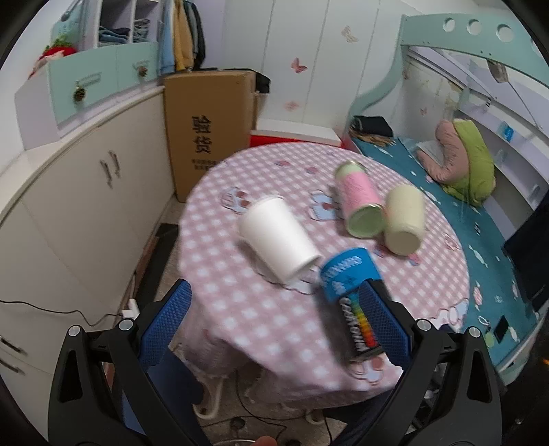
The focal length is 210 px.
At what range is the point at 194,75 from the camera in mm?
774

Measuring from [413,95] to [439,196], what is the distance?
100.1 cm

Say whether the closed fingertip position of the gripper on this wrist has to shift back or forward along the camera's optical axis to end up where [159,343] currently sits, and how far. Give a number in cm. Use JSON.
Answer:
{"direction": "back", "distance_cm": 6.0}

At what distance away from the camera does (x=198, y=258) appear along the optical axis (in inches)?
9.97

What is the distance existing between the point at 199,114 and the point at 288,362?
108.5 centimetres

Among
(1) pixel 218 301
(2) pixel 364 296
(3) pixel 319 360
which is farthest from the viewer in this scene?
(1) pixel 218 301

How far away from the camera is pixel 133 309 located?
0.747m

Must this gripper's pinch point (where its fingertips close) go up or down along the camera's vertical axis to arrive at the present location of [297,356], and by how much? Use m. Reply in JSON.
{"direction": "down", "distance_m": 0.103}

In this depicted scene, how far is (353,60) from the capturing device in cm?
121.7

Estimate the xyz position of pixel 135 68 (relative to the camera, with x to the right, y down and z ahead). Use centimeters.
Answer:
(-66.7, -72.9, 63.4)

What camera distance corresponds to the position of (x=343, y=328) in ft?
0.678

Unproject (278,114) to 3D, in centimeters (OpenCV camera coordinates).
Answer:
(3.3, -88.0, 158.6)

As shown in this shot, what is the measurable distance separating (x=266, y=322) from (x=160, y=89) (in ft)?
3.716

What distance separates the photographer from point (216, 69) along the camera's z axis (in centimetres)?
125.7

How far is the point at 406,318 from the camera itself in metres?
0.070

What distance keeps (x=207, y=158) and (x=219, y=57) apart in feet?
2.864

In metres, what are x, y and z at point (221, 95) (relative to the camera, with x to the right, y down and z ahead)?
(-0.253, -0.598, 0.858)

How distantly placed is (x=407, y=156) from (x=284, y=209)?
1657 mm

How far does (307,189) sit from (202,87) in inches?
32.61

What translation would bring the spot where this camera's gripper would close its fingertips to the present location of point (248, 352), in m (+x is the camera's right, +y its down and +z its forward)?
(-0.026, 0.096, 0.049)

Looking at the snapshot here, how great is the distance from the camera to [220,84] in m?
0.814

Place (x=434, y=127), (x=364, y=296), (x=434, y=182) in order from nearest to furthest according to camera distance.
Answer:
(x=364, y=296) → (x=434, y=182) → (x=434, y=127)

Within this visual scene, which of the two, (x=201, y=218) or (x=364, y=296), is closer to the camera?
(x=364, y=296)

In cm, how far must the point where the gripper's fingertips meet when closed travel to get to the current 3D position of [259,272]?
12.5

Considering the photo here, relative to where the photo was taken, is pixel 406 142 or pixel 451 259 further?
pixel 406 142

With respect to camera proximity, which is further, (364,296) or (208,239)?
(208,239)

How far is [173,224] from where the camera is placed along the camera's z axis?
47.27 inches
